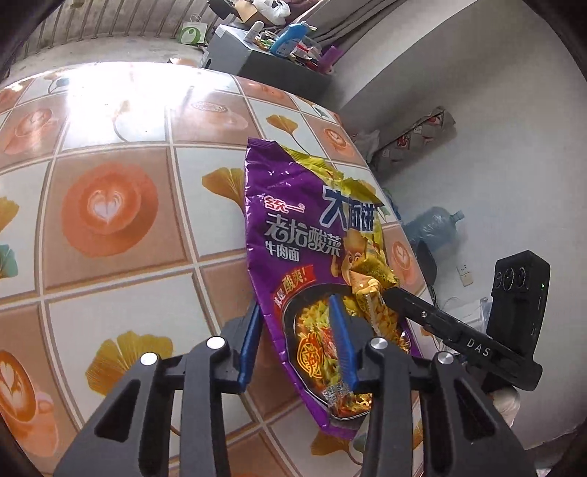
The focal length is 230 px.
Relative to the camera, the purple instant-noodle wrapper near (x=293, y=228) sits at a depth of 147 millimeters.
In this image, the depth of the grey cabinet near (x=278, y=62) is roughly 686 millimeters.
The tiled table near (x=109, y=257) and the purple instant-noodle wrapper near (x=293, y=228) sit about 115 millimeters from each other.
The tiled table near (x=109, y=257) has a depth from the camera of 93 millimeters.
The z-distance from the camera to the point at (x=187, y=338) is 103 millimeters.
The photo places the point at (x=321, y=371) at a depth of 112 millimeters.
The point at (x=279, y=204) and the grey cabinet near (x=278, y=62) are 899 millimeters apart.
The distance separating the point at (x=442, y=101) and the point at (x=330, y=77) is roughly 872 millimeters.
